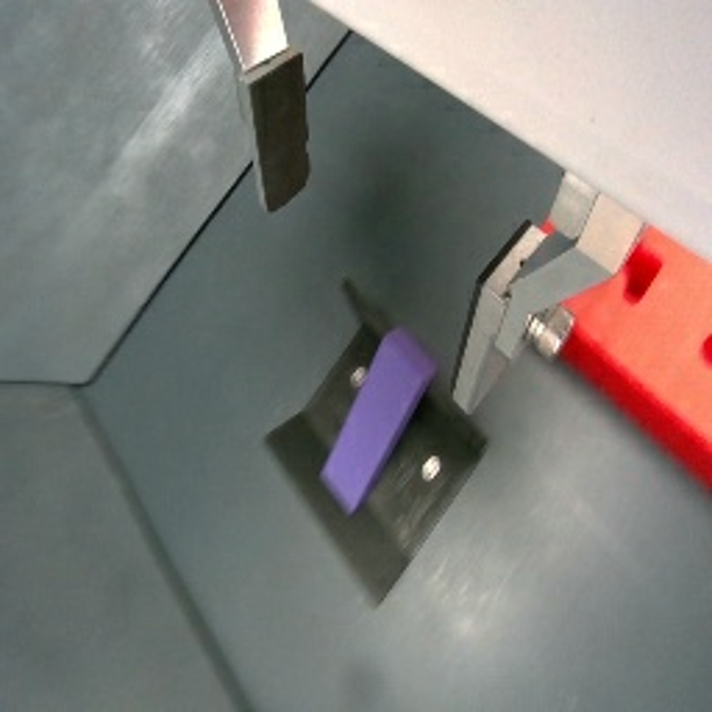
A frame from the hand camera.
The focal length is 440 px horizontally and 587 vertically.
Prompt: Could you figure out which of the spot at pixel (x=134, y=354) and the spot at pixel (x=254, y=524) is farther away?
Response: The spot at pixel (x=134, y=354)

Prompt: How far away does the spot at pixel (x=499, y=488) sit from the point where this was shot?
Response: 31.1 centimeters

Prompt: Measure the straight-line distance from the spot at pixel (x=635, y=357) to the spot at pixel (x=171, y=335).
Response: 36.7 centimeters

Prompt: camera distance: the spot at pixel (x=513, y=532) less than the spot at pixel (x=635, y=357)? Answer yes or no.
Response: No

